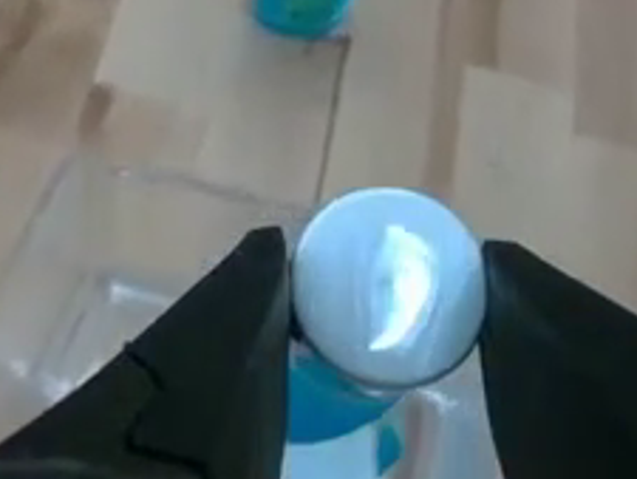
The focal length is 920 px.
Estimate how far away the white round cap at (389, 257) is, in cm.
10.2
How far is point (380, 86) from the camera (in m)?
0.338
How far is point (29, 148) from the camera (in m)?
0.308
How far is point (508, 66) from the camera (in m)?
0.350
